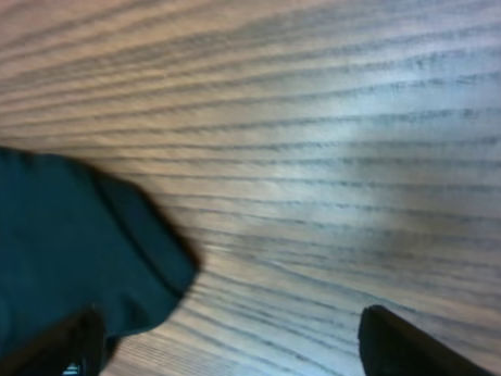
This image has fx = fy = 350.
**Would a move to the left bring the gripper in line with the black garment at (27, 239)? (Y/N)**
Y

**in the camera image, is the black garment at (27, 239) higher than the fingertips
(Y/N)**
Y

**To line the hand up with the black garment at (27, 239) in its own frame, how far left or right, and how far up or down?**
left: 11.7 centimeters / down: 3.7 centimeters

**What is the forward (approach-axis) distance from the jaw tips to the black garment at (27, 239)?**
10.0 centimeters

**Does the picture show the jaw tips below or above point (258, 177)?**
below

